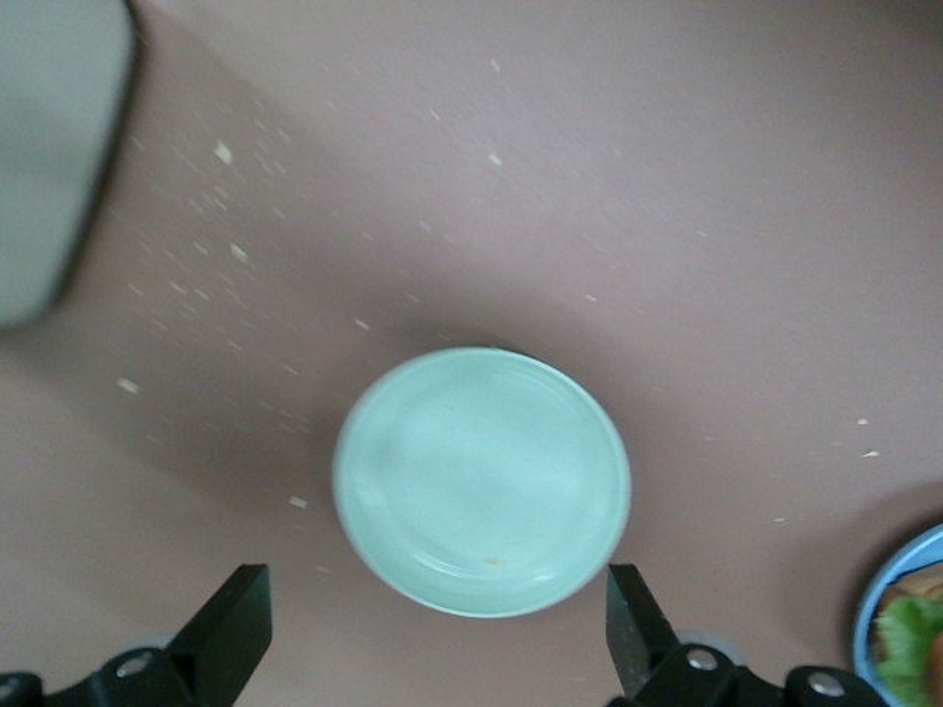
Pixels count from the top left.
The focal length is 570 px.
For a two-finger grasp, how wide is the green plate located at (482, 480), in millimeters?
208

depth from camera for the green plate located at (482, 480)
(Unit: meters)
0.409

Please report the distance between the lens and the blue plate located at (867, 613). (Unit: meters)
0.394

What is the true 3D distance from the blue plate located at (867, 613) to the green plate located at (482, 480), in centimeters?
28.3

